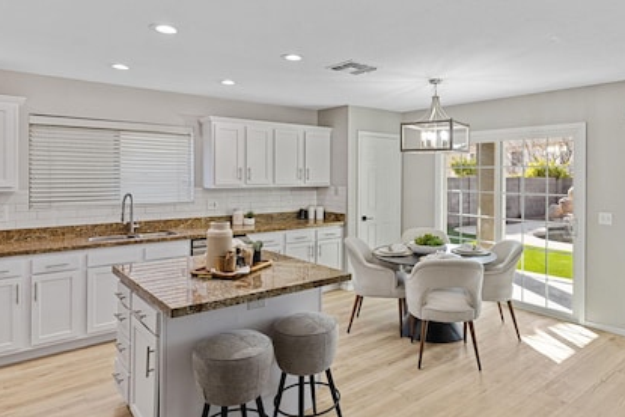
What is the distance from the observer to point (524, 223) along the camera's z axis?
477 cm

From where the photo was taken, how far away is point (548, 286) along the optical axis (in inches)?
185

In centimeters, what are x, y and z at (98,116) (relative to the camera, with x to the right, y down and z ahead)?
(-214, -95, 461)

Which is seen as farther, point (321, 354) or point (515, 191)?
point (515, 191)

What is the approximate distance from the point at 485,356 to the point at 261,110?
152 inches

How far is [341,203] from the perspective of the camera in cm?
595

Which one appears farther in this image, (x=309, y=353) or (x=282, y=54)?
(x=282, y=54)

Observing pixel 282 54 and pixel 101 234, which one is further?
pixel 101 234

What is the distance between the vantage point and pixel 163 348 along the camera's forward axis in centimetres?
241

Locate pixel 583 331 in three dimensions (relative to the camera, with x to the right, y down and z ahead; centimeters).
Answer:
(266, 120, 418)

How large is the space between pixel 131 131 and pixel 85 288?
166cm

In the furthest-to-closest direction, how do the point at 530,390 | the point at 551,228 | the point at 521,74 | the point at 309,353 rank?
the point at 551,228 > the point at 521,74 > the point at 530,390 > the point at 309,353

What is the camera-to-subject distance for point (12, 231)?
168 inches

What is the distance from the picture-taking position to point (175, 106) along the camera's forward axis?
507 cm

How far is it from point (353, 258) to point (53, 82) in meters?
3.32

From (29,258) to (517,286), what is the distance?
15.9 feet

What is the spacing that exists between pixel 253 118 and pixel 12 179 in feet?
8.53

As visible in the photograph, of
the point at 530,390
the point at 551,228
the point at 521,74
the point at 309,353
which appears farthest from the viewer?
the point at 551,228

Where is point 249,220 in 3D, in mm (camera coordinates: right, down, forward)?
(-736, 128, 5431)

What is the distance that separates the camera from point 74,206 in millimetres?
4571

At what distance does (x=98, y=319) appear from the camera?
4.22 metres

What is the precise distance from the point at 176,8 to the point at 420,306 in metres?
2.79

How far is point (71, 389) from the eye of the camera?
3451mm
